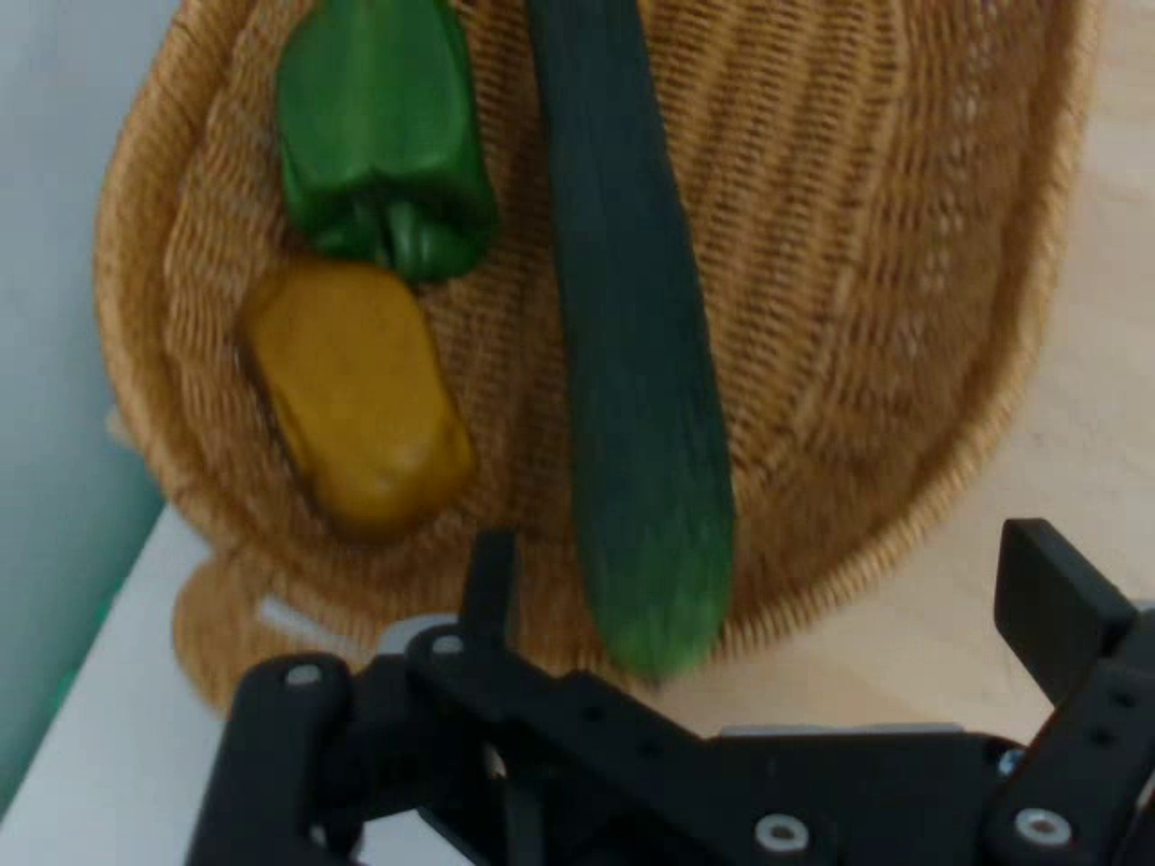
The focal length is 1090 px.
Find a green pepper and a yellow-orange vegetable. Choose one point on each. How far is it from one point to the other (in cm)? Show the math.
Green pepper: at (383, 136), depth ≈ 32.1 cm
Yellow-orange vegetable: at (358, 399), depth ≈ 30.6 cm
Gap across the image ≈ 7.8 cm
Depth gap = 32.1 − 30.6 = 1.5 cm
Straight-line distance = √(gap across the image² + depth gap²) = √(7.8² + 1.5²) = 7.9 cm
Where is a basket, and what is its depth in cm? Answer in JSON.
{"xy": [868, 271], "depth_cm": 35.8}
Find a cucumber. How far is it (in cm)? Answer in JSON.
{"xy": [632, 343], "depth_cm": 27.4}
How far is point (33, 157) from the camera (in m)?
0.439
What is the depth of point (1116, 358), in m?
0.349
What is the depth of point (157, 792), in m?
0.330
